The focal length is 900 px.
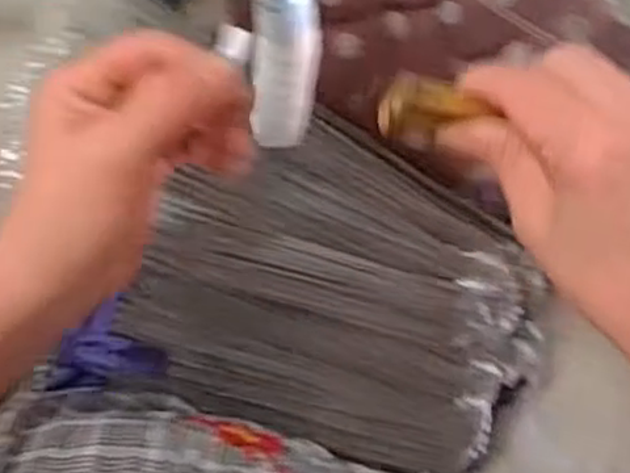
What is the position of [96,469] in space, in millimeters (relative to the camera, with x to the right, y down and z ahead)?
(-76, 81, 316)

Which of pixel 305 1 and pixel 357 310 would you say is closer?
pixel 305 1

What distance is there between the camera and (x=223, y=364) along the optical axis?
0.487m

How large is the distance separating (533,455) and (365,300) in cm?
16.2

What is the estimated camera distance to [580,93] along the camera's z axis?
0.318m

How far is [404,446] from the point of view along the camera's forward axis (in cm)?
49.7

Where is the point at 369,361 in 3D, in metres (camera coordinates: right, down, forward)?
(0.030, 0.068, 0.487)

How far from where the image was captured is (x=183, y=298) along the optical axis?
0.474m

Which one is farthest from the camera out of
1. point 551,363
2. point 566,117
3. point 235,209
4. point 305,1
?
point 551,363

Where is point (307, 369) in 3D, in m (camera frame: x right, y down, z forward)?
(-0.004, 0.073, 0.490)

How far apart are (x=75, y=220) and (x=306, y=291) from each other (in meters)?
0.176

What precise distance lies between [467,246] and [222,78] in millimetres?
181

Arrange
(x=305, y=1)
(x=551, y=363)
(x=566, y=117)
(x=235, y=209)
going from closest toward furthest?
(x=566, y=117), (x=305, y=1), (x=235, y=209), (x=551, y=363)

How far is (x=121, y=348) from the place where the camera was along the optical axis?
470mm

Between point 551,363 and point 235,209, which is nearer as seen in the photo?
point 235,209

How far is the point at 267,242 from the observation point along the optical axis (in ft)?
1.547

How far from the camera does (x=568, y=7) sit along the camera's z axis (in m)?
0.439

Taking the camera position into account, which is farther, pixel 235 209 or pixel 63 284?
pixel 235 209

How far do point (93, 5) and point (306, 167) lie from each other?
0.445 ft

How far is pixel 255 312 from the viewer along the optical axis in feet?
1.584

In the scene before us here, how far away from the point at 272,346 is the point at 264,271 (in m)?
0.043

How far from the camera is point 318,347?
488mm

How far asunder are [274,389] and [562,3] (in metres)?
0.250
